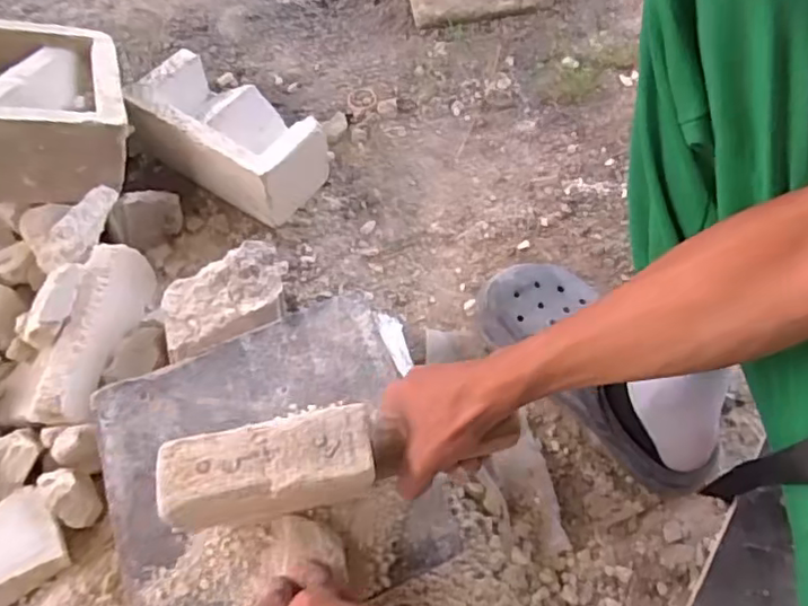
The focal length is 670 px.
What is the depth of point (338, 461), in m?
0.448
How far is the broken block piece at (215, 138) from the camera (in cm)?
77.2
